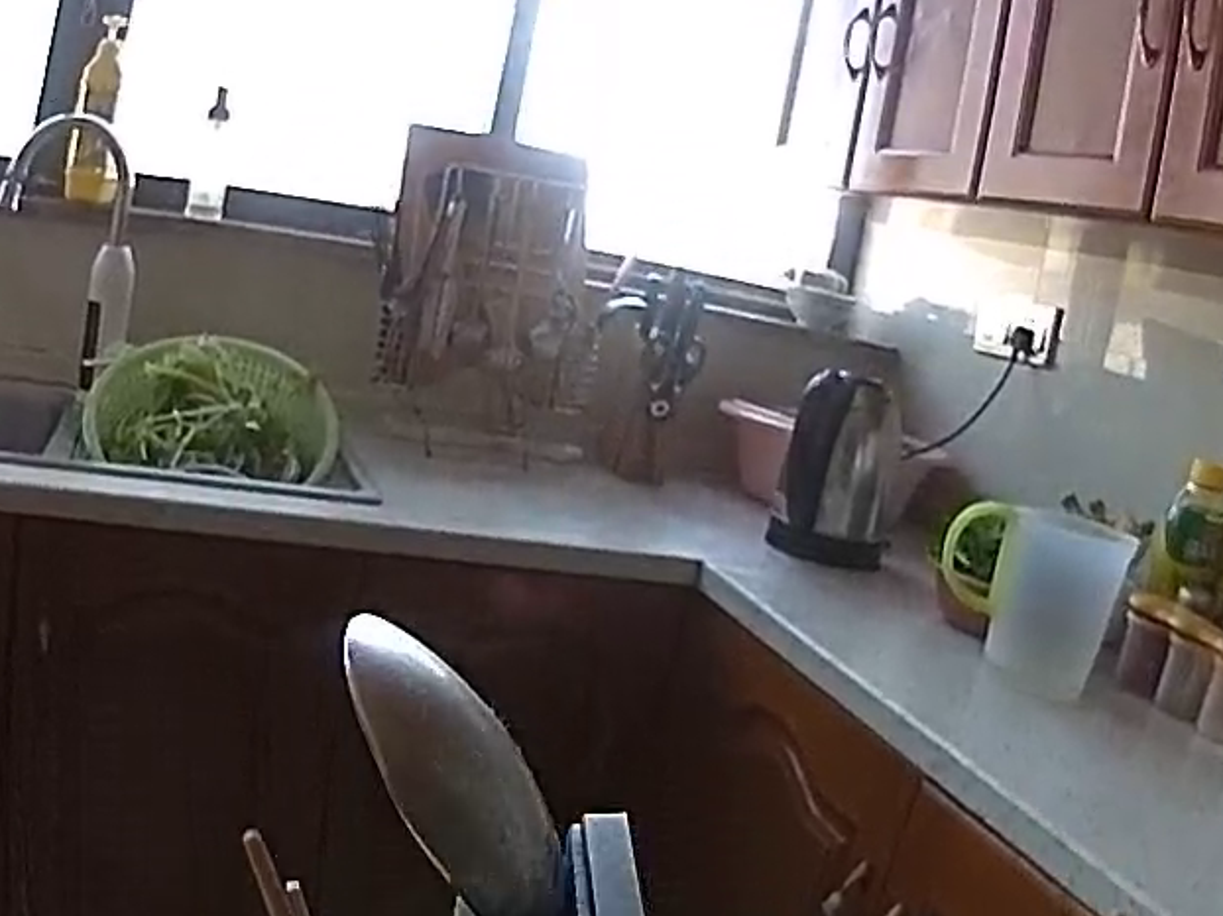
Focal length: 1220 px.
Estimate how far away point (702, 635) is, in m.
1.27
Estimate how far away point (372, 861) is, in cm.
130.9
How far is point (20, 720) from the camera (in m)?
1.15
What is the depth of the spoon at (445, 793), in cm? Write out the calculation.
True span ≈ 1.1 cm
Edge pixels: (403, 818), (520, 751)
Apparent span = √((520 − 403)² + (818 − 751)²) = 135 px
Depth = focal length × true span / apparent span = 1220 × 1.1 / 135 = 9.9 cm
